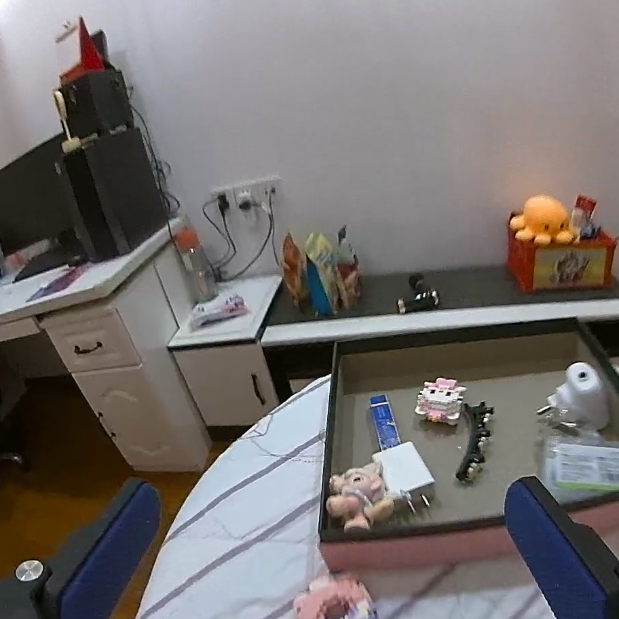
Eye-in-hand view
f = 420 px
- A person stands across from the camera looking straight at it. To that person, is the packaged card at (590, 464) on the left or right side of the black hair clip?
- Left.
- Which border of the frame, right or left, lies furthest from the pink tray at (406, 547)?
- Left.
